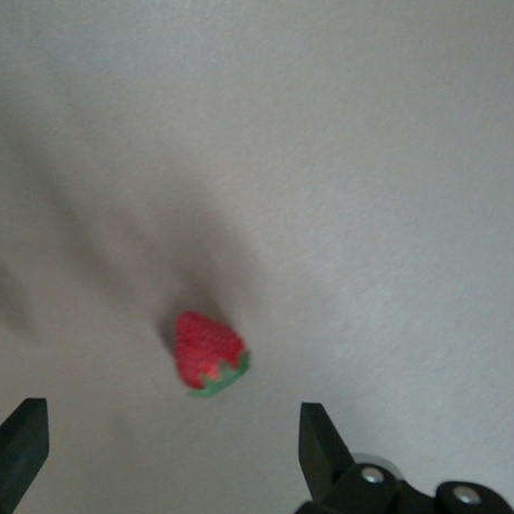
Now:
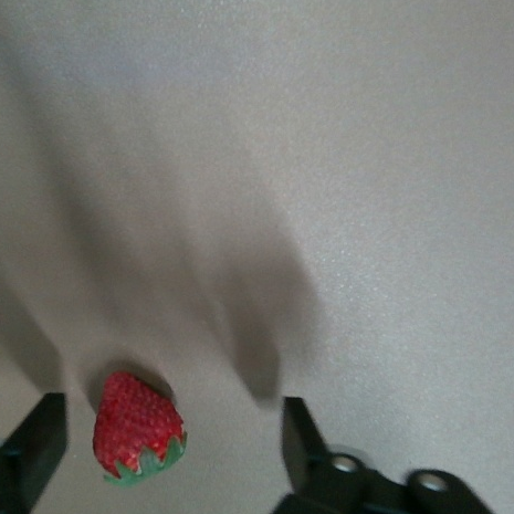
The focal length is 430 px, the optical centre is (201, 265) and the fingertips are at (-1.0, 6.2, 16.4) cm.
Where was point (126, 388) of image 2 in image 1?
[196, 320]
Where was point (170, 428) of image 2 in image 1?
[239, 345]
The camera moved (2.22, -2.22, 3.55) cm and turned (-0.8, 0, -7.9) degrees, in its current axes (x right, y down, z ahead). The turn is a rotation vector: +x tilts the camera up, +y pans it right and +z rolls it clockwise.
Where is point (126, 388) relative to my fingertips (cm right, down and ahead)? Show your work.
Match in image 1: (196, 320)
Lens distortion: small
Corrected for the turn = (196, 320) rotated by (0.8, 0, 7.9) degrees = (189, 313)
Parallax in y = 313 − 388 = -75 px
Pixels from centre = 313 − 265 = 48 px
Depth = (focal length × move down − pixels from centre × move ahead) / parallax = (430 × (-2.22) − 48 × 3.55) / (-75) = (-954.6 − 170.4) / (-75) = -1125 / (-75) = 15.0 cm
Right of the camera = (x − centre x) × depth / focal length = (126 − 201) × 15.0 / 430 = -2.6 cm
Down from the camera = (y − centre y) × depth / focal length = (388 − 265) × 15.0 / 430 = 4.3 cm
Offset = (right, down, depth) − fingertips = (-2.6, 4.3, 15.0) − (-1.0, 6.2, 16.4) = (-1.6, -1.9, -1.4) cm
Is that point where the fingertips would close? no
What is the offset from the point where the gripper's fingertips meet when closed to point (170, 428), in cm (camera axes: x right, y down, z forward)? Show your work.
Match in image 1: (239, 345)
Lens distortion: small
Corrected for the turn = (239, 345) rotated by (0.8, 0, 7.9) degrees = (228, 343)
Parallax in y = 343 − 428 = -85 px
Pixels from centre = 343 − 265 = 78 px
Depth = (focal length × move down − pixels from centre × move ahead) / parallax = (430 × (-2.22) − 78 × 3.55) / (-85) = (-954.6 − 276.9) / (-85) = -1231.5 / (-85) = 14.5 cm
Right of the camera = (x − centre x) × depth / focal length = (170 − 201) × 14.5 / 430 = -1.0 cm
Down from the camera = (y − centre y) × depth / focal length = (428 − 265) × 14.5 / 430 = 5.5 cm
Offset = (right, down, depth) − fingertips = (-1.0, 5.5, 14.5) − (-1.0, 6.2, 16.4) = (0.0, -0.7, -1.9) cm
Is that point where the fingertips would close? yes
